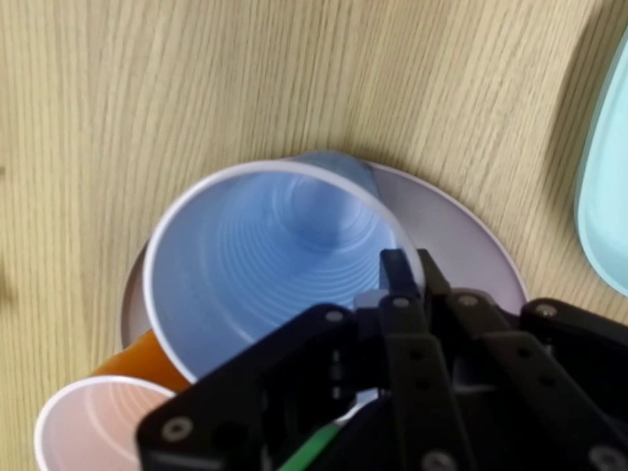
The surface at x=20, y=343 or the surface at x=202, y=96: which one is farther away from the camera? surface at x=20, y=343
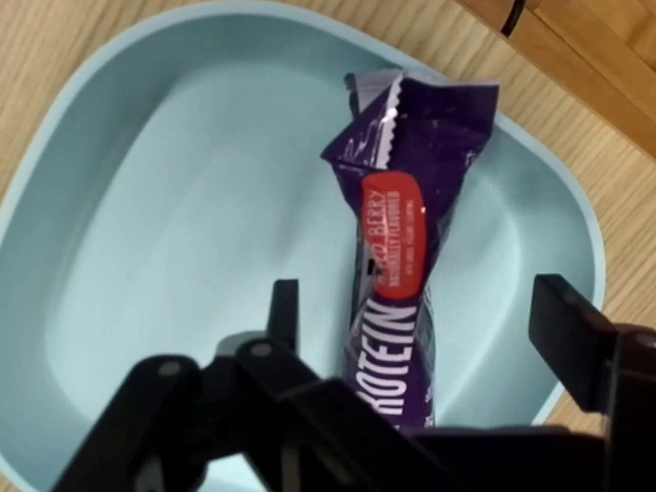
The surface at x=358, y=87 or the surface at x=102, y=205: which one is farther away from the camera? surface at x=102, y=205
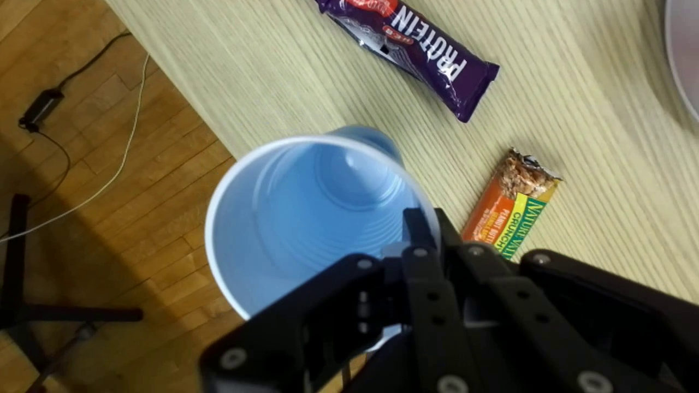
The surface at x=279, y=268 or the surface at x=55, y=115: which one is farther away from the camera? surface at x=55, y=115
